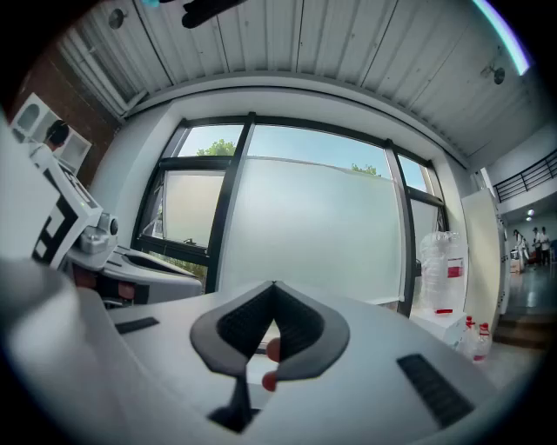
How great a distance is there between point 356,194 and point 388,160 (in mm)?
755

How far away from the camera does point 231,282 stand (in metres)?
0.91

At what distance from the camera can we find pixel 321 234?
99.6cm

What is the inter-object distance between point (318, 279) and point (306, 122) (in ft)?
5.13

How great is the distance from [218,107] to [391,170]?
2.07 meters

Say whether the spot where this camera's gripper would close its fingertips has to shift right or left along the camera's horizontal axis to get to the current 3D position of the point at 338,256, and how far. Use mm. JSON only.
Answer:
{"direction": "right", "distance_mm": 487}

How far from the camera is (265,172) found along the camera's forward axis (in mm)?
1129

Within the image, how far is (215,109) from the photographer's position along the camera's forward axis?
115.6 centimetres

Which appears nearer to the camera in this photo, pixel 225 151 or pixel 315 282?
pixel 315 282

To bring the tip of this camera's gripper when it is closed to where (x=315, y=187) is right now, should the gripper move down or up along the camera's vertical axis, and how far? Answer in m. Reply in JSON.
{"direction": "up", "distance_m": 0.331}

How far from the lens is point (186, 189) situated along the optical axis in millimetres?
1172

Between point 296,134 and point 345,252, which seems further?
point 296,134

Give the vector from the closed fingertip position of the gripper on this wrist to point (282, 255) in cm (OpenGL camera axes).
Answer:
(4.9, -22.0, -85.3)

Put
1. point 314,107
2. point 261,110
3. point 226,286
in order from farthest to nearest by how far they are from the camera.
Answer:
1. point 261,110
2. point 314,107
3. point 226,286

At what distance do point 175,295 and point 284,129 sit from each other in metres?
1.59

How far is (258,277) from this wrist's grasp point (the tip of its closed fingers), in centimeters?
90.8

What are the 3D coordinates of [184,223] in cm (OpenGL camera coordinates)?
(-89.8, -4.3, -113.7)

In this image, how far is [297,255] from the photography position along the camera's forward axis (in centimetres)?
95.8

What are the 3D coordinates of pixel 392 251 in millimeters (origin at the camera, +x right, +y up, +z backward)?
(1066, -296, -959)

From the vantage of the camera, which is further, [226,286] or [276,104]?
[276,104]

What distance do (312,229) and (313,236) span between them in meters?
0.06

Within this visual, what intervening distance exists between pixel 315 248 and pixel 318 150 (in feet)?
3.11

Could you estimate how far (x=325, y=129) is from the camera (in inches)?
48.97

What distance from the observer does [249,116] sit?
3.882 ft

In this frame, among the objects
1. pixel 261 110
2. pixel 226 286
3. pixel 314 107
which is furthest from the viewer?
pixel 261 110

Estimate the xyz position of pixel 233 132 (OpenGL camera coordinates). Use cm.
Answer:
(-48.5, 98.3, -128.9)

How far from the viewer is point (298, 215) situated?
40.68 inches
